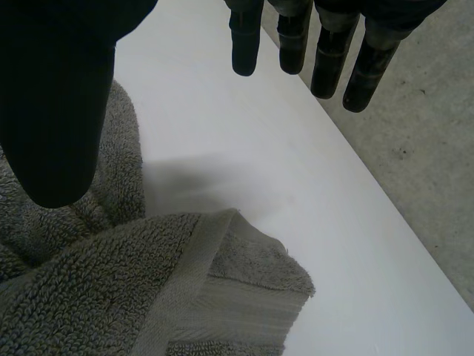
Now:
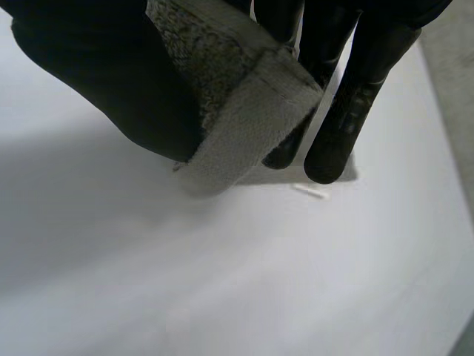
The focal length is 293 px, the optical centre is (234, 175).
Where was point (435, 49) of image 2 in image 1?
[371, 143]
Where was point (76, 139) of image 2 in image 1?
out of view
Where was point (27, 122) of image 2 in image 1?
out of view
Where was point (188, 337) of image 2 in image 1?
out of view
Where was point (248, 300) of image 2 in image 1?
out of view
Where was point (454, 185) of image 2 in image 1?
[442, 267]
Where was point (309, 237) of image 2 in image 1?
out of view
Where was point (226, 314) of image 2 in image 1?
out of view
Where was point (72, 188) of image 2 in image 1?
out of view
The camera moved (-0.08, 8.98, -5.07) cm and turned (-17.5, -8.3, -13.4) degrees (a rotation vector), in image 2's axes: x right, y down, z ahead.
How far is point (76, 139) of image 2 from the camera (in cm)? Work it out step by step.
In image 1: out of view, so can't triangulate
Depth ≈ 27.8 cm
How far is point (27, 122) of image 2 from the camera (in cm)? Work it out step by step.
In image 1: out of view, so can't triangulate
Depth ≈ 26.2 cm
